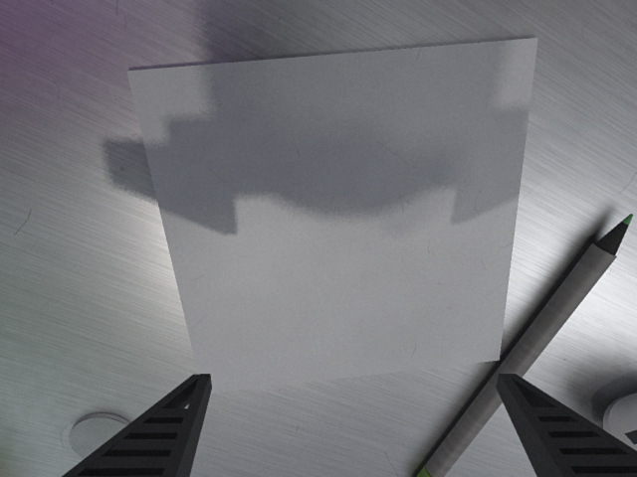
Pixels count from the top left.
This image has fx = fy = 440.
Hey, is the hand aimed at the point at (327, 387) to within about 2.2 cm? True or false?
false
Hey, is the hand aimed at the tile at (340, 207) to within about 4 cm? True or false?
true
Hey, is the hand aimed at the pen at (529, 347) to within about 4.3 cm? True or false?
false
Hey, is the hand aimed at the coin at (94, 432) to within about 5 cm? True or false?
false
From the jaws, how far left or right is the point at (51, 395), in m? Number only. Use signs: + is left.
+0.103
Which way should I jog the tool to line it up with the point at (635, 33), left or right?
right
